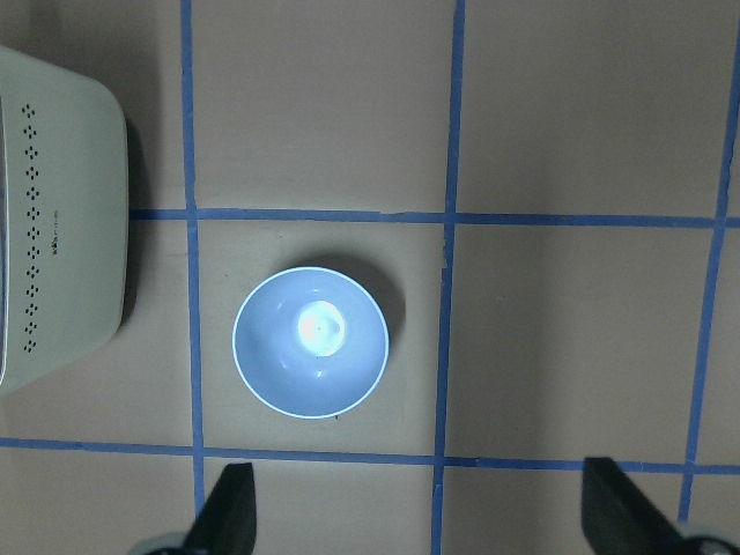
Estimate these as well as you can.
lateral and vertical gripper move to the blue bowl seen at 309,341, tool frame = 73 mm left; 37 mm down
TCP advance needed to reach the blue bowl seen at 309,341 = 328 mm
